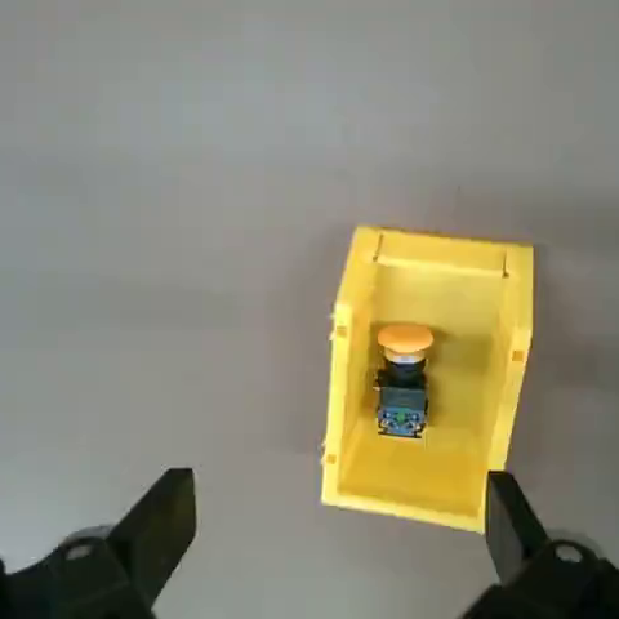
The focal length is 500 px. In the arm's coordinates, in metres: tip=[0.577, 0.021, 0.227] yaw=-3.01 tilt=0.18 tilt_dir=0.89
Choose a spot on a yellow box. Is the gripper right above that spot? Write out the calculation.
Yellow box: at (466, 289)
Where the gripper would land: (403, 310)
Gap right in the image ≈ 0.045 m
Gap up in the image ≈ 0.017 m
Image right, in the arm's axes = (cos(yaw), sin(yaw)) = (cos(-3.01), sin(-3.01)) = (-0.991, -0.131)
Image up, in the arm's axes = (-sin(yaw), cos(yaw)) = (0.131, -0.991)
Move = gap right × image right + gap up × image up = 0.045 × (-0.991, -0.131) + 0.017 × (0.131, -0.991) = (-0.042, -0.023) m
Target = tip + move = (0.577, 0.021) + (-0.042, -0.023) = (0.535, -0.002) m
Length of the move = √((-0.042)² + (-0.023)²) = 0.048 m
Lined up (within 0.02 m)? 0.048 ≥ 0.02, so no
